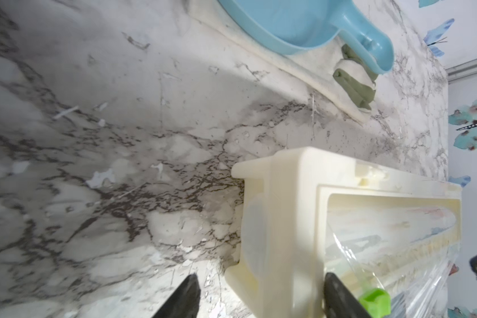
Operator: Horizontal and vertical move so the jaws point at the blue scoop?
1) left: 3 centimetres, up: 12 centimetres 2) left: 3 centimetres, down: 12 centimetres 3) right: 3 centimetres, up: 12 centimetres 4) right: 3 centimetres, down: 12 centimetres
Robot: 3
Operator: By how much should the gripper move forward to bring its tips level with the blue scoop?
1) 31 centimetres 2) 63 centimetres 3) 128 centimetres 4) 15 centimetres
Robot: 4
